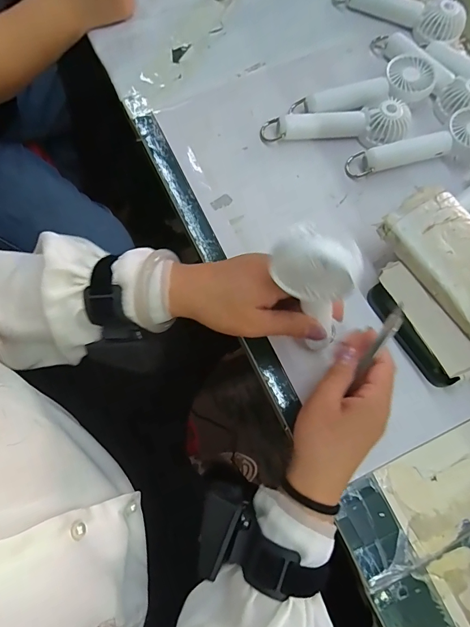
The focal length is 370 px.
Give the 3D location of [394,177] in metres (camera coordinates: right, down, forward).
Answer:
(0.180, -0.151, 0.440)

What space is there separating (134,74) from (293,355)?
385mm

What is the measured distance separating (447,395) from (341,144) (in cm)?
29.7

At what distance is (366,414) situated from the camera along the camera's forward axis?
10.69 inches

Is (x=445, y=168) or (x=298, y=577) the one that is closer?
(x=298, y=577)

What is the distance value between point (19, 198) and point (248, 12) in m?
0.411

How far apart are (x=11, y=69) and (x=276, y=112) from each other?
0.308 m

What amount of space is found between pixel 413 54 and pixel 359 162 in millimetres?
152

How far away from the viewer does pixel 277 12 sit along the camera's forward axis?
51.8 cm

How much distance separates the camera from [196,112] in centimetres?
45.3

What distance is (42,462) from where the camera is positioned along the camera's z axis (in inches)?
8.43

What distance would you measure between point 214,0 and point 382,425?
1.852 ft

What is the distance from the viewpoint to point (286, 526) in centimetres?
25.1

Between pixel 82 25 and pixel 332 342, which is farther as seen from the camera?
pixel 82 25

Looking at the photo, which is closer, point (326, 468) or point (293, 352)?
point (326, 468)

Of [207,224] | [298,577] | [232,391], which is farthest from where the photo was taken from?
[232,391]

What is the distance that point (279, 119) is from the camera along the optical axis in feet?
1.447

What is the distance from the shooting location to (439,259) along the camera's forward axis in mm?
346

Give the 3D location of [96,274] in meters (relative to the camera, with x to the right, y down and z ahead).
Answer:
(-0.116, -0.031, 0.308)

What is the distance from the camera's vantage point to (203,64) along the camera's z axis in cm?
48.3

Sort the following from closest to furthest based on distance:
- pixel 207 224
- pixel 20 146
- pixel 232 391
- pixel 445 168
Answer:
pixel 207 224 < pixel 445 168 < pixel 20 146 < pixel 232 391

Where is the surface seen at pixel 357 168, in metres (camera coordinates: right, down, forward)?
(0.136, -0.158, 0.432)

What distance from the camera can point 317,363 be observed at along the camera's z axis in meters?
0.358
